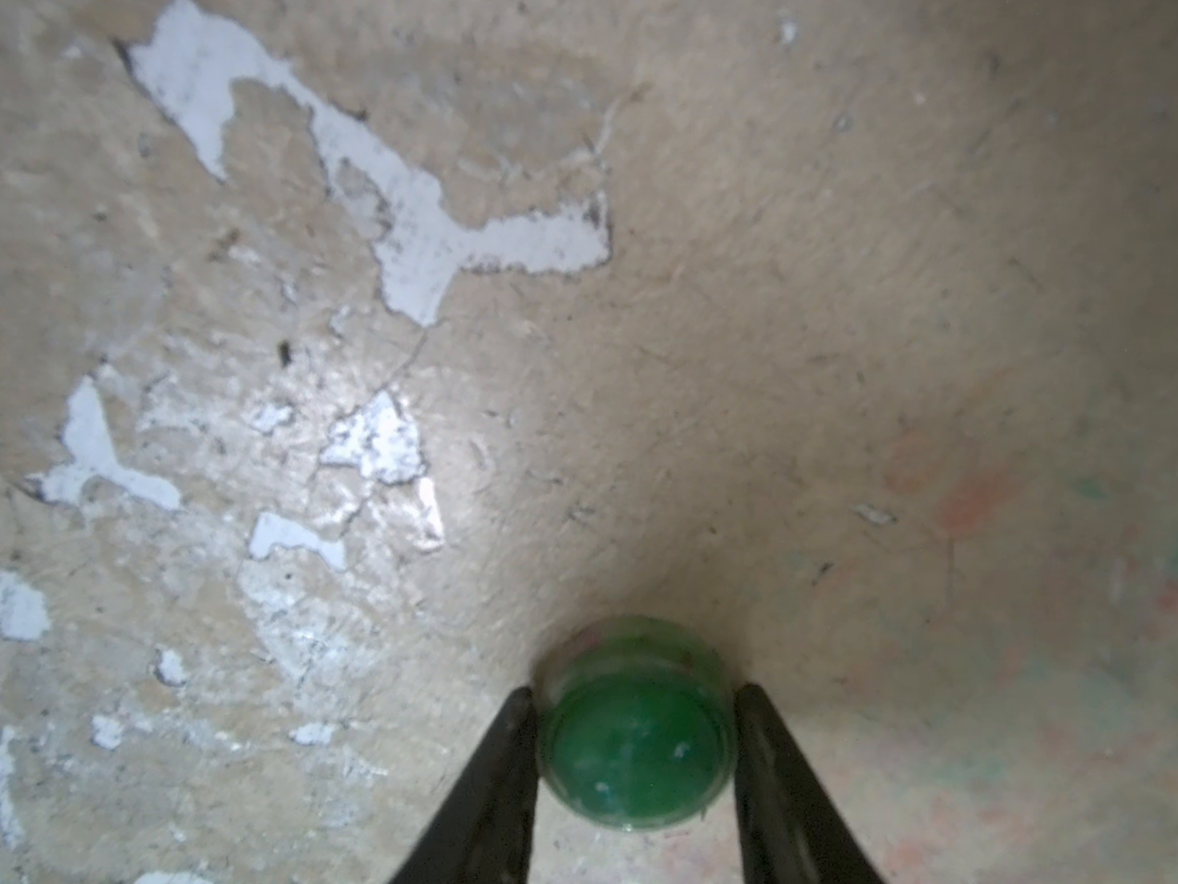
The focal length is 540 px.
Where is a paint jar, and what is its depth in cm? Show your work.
Pixel: (637, 726)
Edges: (540, 727), (733, 718)
Size in pixels = sqrt((733 - 540)^2 + (727 - 718)^2) = 193 px
Real size ≈ 3.1 cm
Depth = focal length * real size / size in pixels = 540 * 3.1 / 193 = 8.7 cm
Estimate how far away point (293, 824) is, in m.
0.11
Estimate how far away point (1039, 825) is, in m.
0.11
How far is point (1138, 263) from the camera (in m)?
0.07
